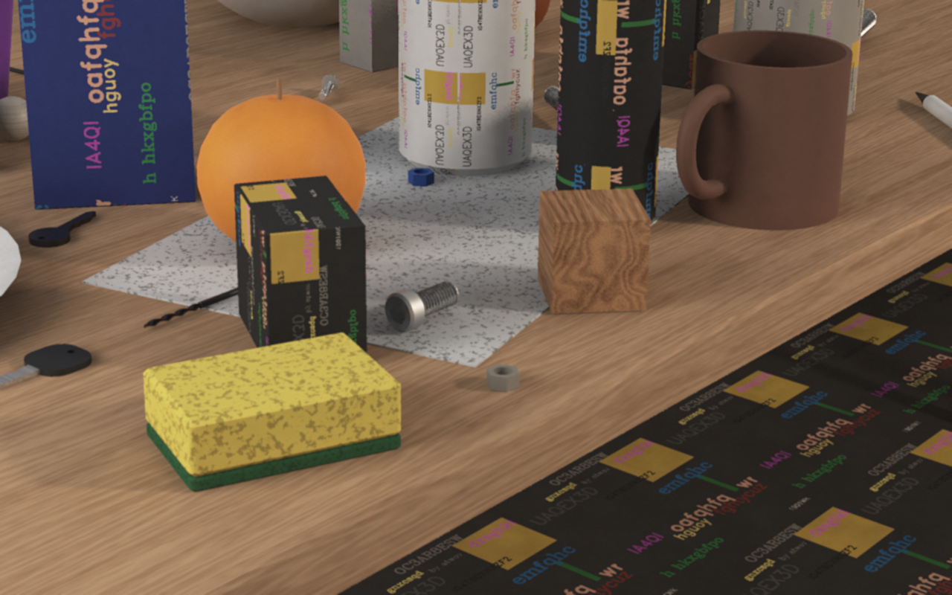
<question>is the cube at pixel column 593, row 251 closer than 2 m to the camera
Answer in JSON.</question>
<answer>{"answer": true}</answer>
<question>I want to know how far the key at pixel column 58, row 233 is from the camera. I need it in m. Answer in JSON.</question>
<answer>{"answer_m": 0.961}</answer>
<question>camera to the nut at pixel column 503, row 378 distance pls
I need it in m. Answer in JSON.</question>
<answer>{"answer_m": 0.794}</answer>
<question>Tell me the distance between the camera and the sponge at pixel column 271, row 410. I need it in m. Answer in JSON.</question>
<answer>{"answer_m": 0.712}</answer>
<question>Quick one: depth of the spot at column 399, row 180 in m? Answer in JSON.</question>
<answer>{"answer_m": 1.054}</answer>
<question>Camera-to-spot at column 224, row 137 range in m? Answer in JSON.</question>
<answer>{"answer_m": 0.910}</answer>
<question>The spot at column 69, row 79: less than 1.4 m from camera? Answer in JSON.</question>
<answer>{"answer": true}</answer>
